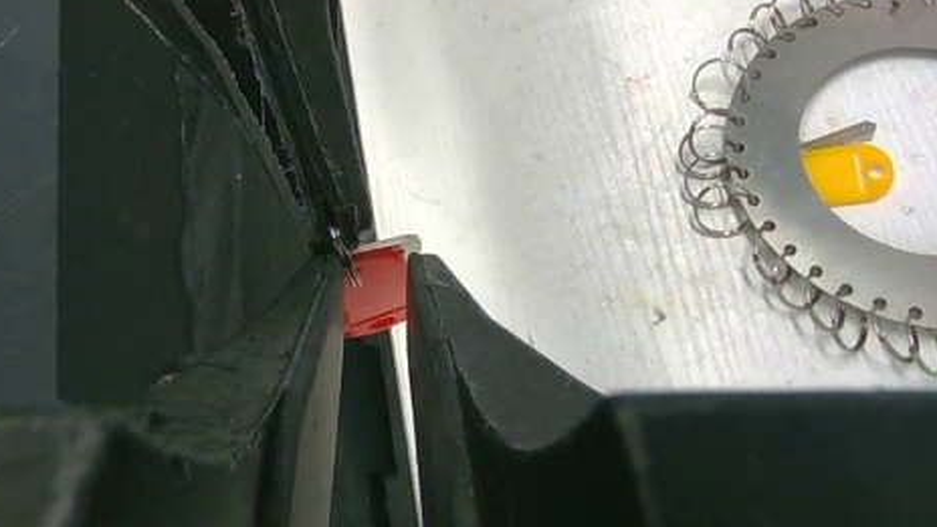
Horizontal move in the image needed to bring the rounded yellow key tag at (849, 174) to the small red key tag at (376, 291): left.
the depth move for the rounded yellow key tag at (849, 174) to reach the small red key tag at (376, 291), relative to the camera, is closer
